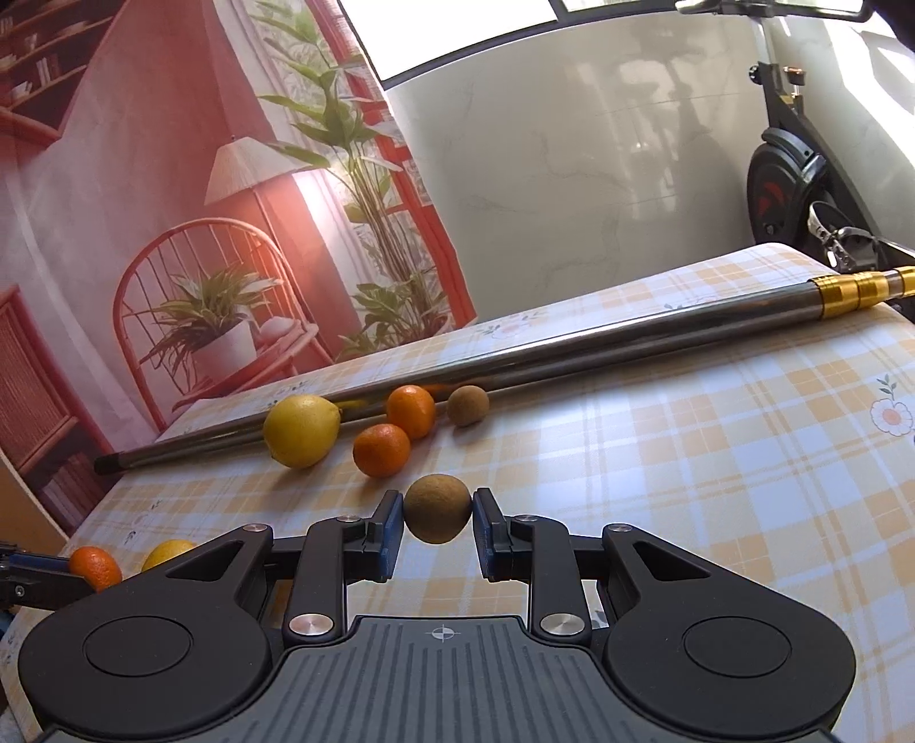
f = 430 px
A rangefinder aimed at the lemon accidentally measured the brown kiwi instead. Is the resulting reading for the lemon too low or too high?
Too low
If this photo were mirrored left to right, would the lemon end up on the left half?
No
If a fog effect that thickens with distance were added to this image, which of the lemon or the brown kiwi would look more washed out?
The lemon
